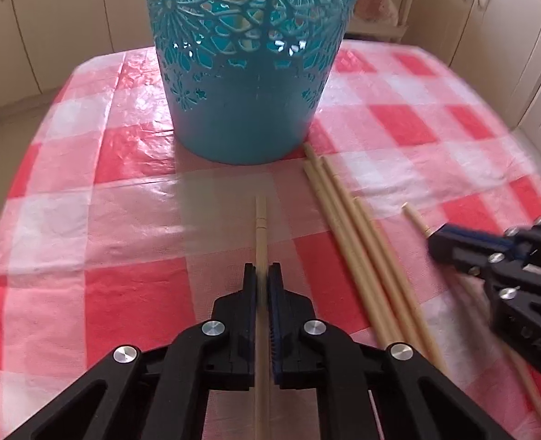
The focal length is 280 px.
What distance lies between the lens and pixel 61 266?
119 millimetres

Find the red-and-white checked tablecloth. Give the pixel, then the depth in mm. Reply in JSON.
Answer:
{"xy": [130, 223], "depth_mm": 140}

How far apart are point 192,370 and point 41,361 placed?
9.8 cm

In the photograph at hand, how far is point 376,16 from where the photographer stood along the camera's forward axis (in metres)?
0.704

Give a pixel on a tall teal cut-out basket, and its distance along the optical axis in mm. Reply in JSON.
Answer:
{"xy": [255, 39], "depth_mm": 100}

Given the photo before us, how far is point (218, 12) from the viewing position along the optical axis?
3.47 inches

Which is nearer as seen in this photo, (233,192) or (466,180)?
(233,192)

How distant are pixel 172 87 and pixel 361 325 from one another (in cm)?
15.8

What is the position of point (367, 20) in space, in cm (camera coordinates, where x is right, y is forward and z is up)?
(31.5, 68.7, 61.3)

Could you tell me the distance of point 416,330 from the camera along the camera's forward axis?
125 mm

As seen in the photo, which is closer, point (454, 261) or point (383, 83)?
point (454, 261)

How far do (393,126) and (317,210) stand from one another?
4.71 inches

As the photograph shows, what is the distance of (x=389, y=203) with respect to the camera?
16.9cm

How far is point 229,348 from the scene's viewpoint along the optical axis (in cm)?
7.7

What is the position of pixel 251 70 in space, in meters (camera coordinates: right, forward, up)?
(-0.008, 0.114, 0.067)

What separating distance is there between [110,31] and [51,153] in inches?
35.14

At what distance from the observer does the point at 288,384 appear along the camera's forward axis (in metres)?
0.070

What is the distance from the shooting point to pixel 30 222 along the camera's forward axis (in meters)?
0.128

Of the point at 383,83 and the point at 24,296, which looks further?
the point at 383,83

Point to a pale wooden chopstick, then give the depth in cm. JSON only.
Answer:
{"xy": [261, 233], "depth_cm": 14.6}
